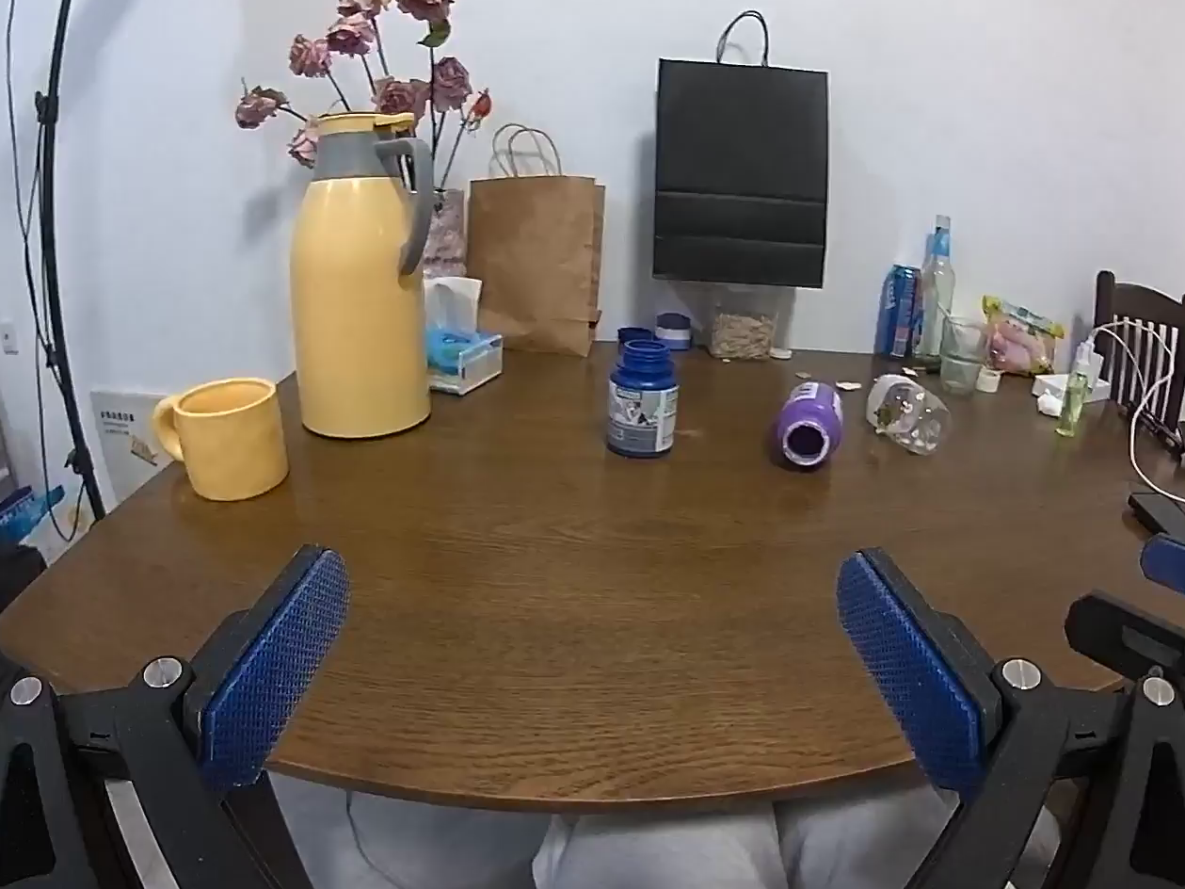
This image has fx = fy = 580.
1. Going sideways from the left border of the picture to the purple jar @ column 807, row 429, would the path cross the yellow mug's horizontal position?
Yes
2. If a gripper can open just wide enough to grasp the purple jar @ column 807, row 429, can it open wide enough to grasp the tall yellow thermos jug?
No
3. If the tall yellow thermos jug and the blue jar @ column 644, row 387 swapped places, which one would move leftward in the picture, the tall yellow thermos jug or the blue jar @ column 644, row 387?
The blue jar
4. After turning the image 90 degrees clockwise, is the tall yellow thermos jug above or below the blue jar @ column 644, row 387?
Above
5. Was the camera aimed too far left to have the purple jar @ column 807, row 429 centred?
Yes
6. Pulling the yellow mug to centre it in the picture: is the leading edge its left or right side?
Right
